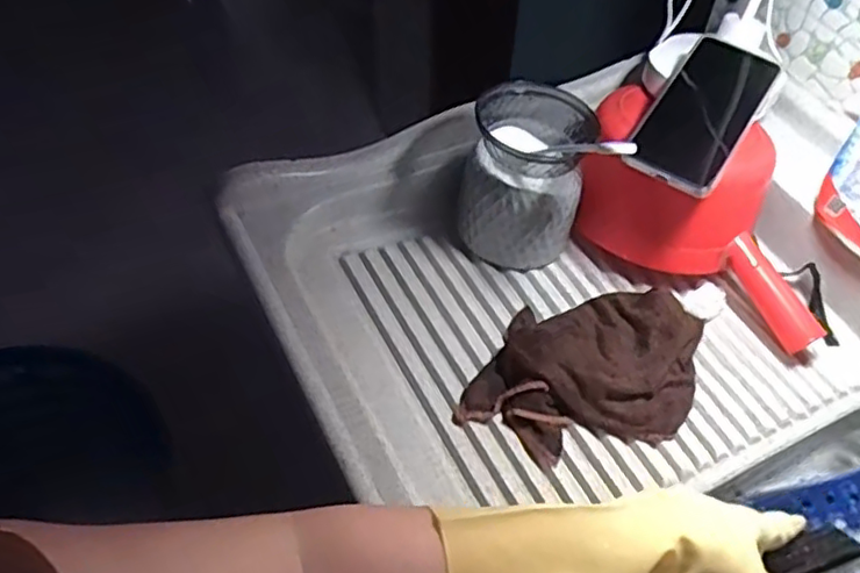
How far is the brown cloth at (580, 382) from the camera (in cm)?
54.7
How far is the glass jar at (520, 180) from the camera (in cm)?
60.1
